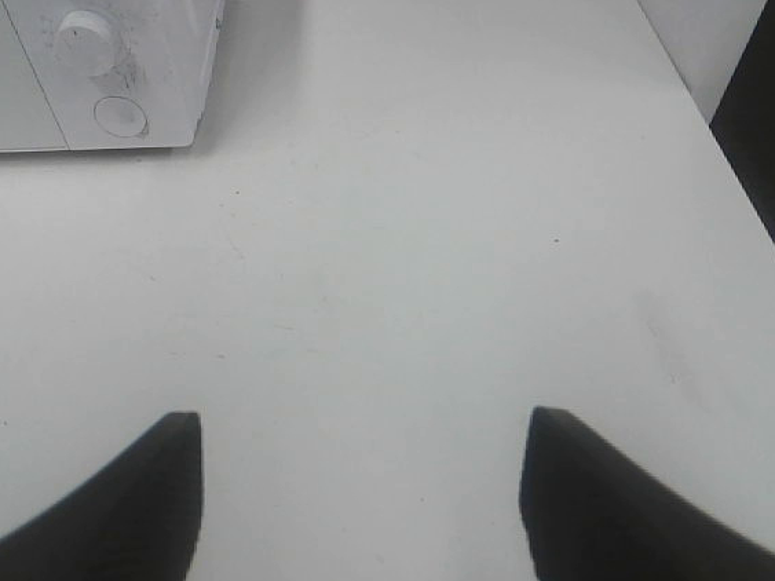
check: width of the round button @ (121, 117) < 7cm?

Yes

